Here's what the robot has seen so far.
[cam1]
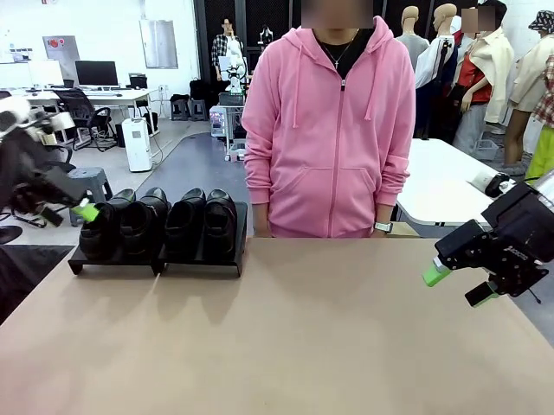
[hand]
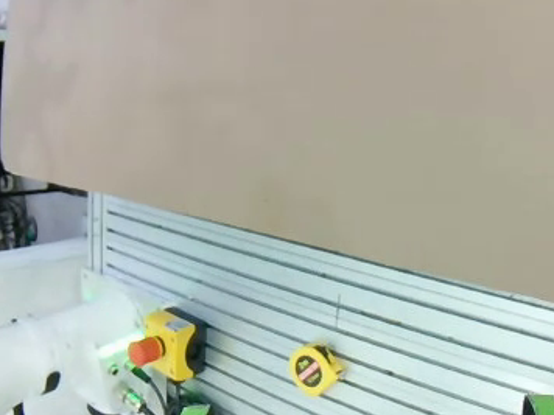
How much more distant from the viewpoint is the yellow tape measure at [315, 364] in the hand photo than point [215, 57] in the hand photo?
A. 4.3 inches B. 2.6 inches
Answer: A
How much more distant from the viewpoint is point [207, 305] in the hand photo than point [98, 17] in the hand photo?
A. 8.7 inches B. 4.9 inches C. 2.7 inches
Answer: B
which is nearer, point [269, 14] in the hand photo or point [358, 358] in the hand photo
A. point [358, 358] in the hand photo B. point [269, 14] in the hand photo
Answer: B
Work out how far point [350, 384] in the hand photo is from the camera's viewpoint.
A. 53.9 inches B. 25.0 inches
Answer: B
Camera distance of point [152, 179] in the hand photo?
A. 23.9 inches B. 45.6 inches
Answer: A
